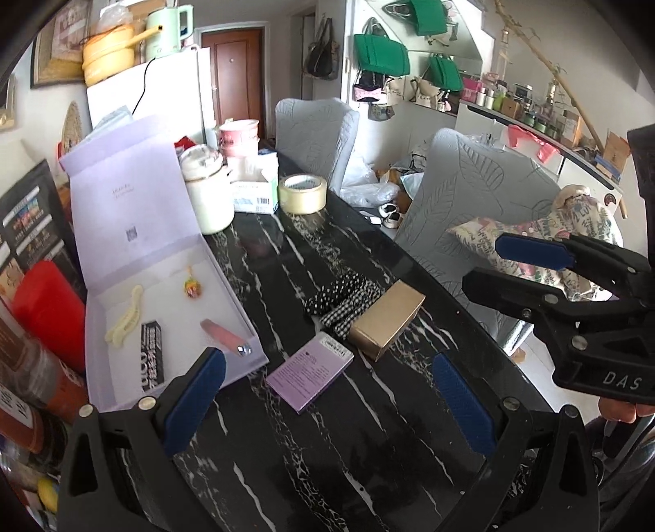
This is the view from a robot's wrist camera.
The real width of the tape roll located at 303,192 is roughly 9.9 centimeters.
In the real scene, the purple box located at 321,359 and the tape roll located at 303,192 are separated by 33.1 centimeters, point to point.
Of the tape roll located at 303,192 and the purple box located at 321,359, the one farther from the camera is the tape roll.
